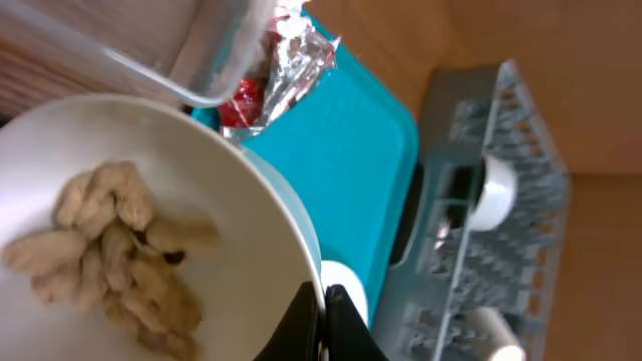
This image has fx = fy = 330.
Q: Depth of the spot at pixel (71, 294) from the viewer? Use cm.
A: About 13.1cm.
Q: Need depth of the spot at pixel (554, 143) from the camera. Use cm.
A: About 85.0cm.
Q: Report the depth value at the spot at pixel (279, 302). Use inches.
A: About 4.8in.
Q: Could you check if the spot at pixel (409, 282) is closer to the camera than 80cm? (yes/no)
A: Yes.
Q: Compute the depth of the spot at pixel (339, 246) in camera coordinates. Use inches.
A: About 15.2in.
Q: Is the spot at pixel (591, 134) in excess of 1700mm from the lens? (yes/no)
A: No.
